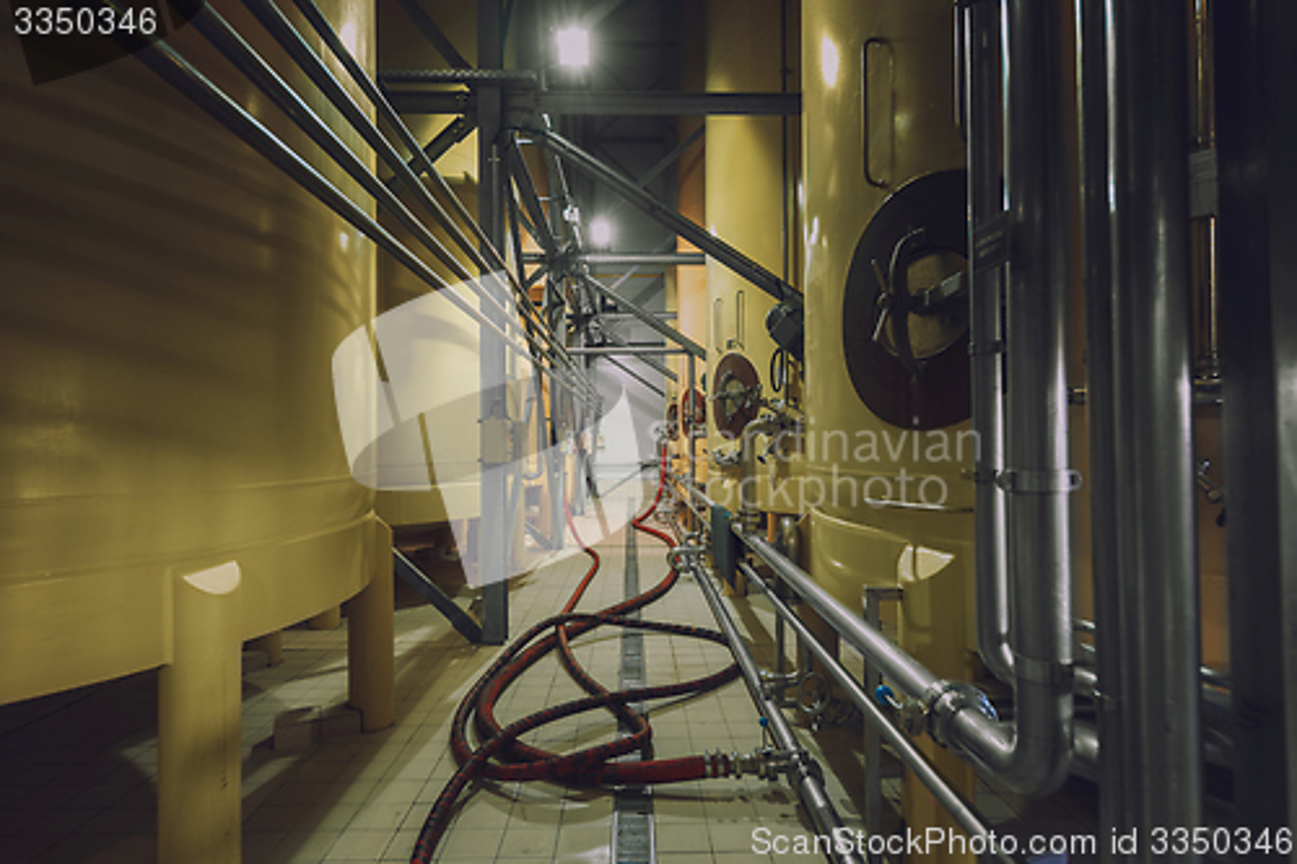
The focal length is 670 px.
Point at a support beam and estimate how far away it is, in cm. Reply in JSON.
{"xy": [201, 722], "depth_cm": 170.4}
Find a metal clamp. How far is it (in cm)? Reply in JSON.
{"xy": [1038, 481], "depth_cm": 131.0}
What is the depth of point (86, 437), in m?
1.561
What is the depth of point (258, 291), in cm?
184.7
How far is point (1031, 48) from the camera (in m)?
1.324
